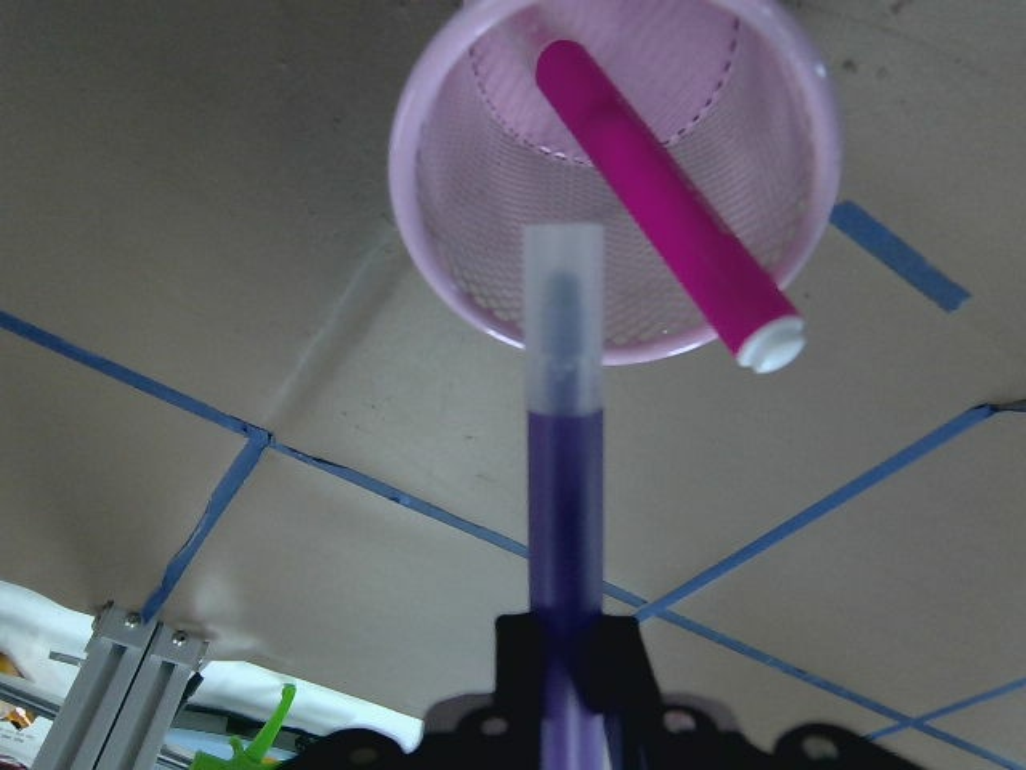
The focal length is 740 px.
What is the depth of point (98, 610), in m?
0.482
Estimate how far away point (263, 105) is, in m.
0.243
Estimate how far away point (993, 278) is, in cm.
27.0
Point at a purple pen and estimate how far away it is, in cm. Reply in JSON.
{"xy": [565, 531], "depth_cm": 14.4}
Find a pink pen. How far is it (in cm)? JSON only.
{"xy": [658, 193], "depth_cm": 16.5}
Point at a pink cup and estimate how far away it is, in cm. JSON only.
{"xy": [420, 241], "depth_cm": 16.3}
